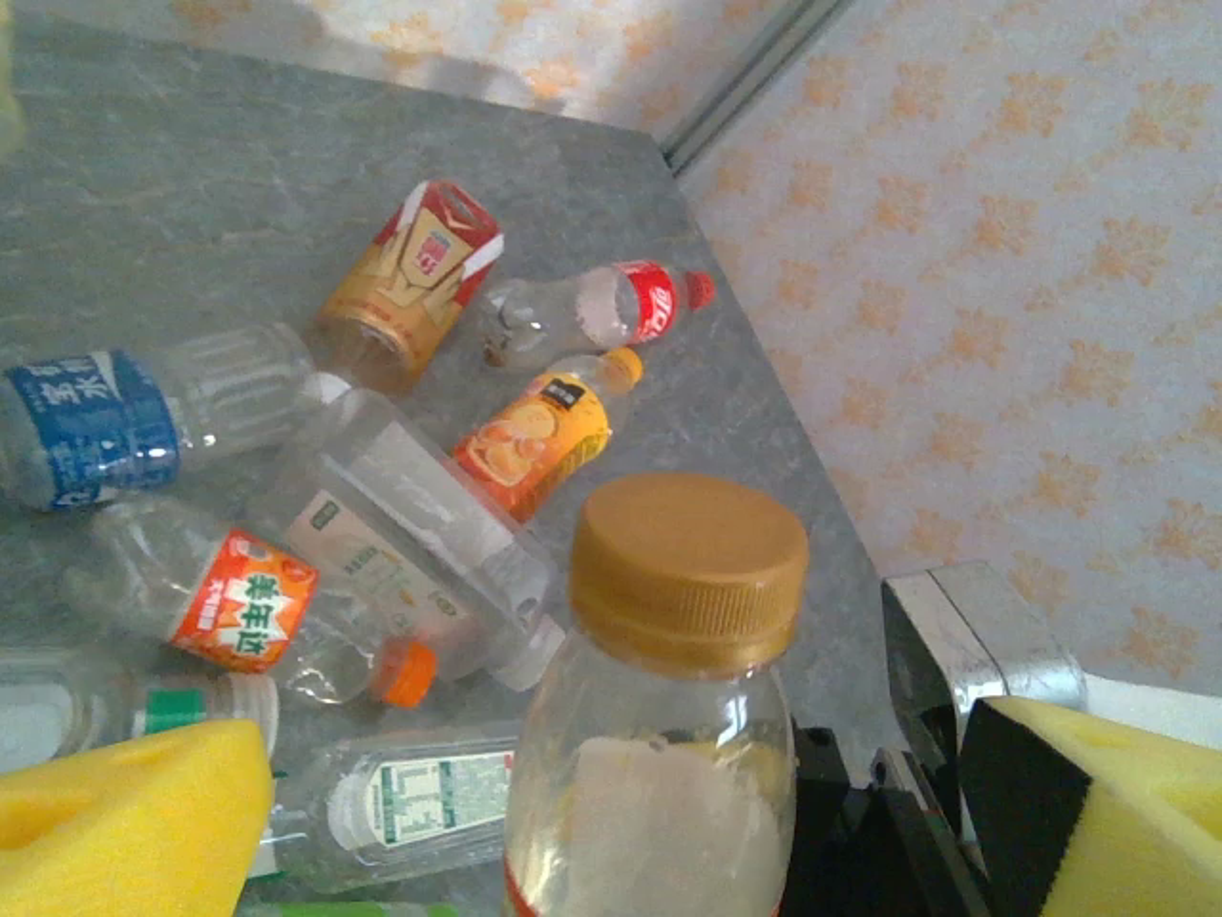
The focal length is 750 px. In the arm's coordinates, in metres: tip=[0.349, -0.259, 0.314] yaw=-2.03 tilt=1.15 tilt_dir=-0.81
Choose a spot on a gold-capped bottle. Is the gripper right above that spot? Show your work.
Gold-capped bottle: pixel (659, 707)
Spot straight below the gripper: (158, 876)
Offset right in the picture ≈ 0.024 m
Offset up in the picture ≈ 0.012 m
Picture right, in the arm's axes = (cos(yaw), sin(yaw)) = (cos(-2.03), sin(-2.03)) = (-0.443, -0.896)
Picture up, in the arm's axes = (-sin(yaw), cos(yaw)) = (0.896, -0.443)
Move = offset right × picture right + offset up × picture up = 0.024 × (-0.443, -0.896) + 0.012 × (0.896, -0.443) = (0.000, -0.027) m
Goal = tip + move = (0.349, -0.259) + (0.000, -0.027) = (0.349, -0.286) m
Distance to move = √(0.000² + (-0.027)²) = 0.027 m
Lined up (within 0.02 m)? 0.027 ≥ 0.02, so no
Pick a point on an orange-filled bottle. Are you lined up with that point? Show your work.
Orange-filled bottle: pixel (545, 428)
Spot straight below the gripper: (158, 876)
Offset right in the picture ≈ 0.128 m
Offset up in the picture ≈ 0.234 m
Picture right, in the arm's axes = (cos(yaw), sin(yaw)) = (cos(-2.03), sin(-2.03)) = (-0.443, -0.896)
Picture up, in the arm's axes = (-sin(yaw), cos(yaw)) = (0.896, -0.443)
Move = offset right × picture right + offset up × picture up = 0.128 × (-0.443, -0.896) + 0.234 × (0.896, -0.443) = (0.153, -0.218) m
Goal = tip + move = (0.349, -0.259) + (0.153, -0.218) = (0.502, -0.477) m
Distance to move = √(0.153² + (-0.218)²) = 0.266 m
Lined up (within 0.02 m)? 0.266 ≥ 0.02, so no
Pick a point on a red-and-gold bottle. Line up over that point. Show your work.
Red-and-gold bottle: pixel (411, 268)
Spot straight below the gripper: (158, 876)
Offset right in the picture ≈ 0.030 m
Offset up in the picture ≈ 0.302 m
Picture right, in the arm's axes = (cos(yaw), sin(yaw)) = (cos(-2.03), sin(-2.03)) = (-0.443, -0.896)
Picture up, in the arm's axes = (-sin(yaw), cos(yaw)) = (0.896, -0.443)
Move = offset right × picture right + offset up × picture up = 0.030 × (-0.443, -0.896) + 0.302 × (0.896, -0.443) = (0.257, -0.161) m
Goal = tip + move = (0.349, -0.259) + (0.257, -0.161) = (0.606, -0.420) m
Distance to move = √(0.257² + (-0.161)²) = 0.303 m
Lined up already (within 0.02 m)? 0.303 ≥ 0.02, so no
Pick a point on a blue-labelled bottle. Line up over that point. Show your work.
Blue-labelled bottle: pixel (96, 421)
Spot straight below the gripper: (158, 876)
Offset right in the picture ≈ -0.079 m
Offset up in the picture ≈ 0.153 m
Picture right, in the arm's axes = (cos(yaw), sin(yaw)) = (cos(-2.03), sin(-2.03)) = (-0.443, -0.896)
Picture up, in the arm's axes = (-sin(yaw), cos(yaw)) = (0.896, -0.443)
Move = offset right × picture right + offset up × picture up = -0.079 × (-0.443, -0.896) + 0.153 × (0.896, -0.443) = (0.172, 0.003) m
Goal = tip + move = (0.349, -0.259) + (0.172, 0.003) = (0.521, -0.256) m
Distance to move = √(0.172² + 0.003²) = 0.172 m
Lined up already (within 0.02 m)? 0.172 ≥ 0.02, so no
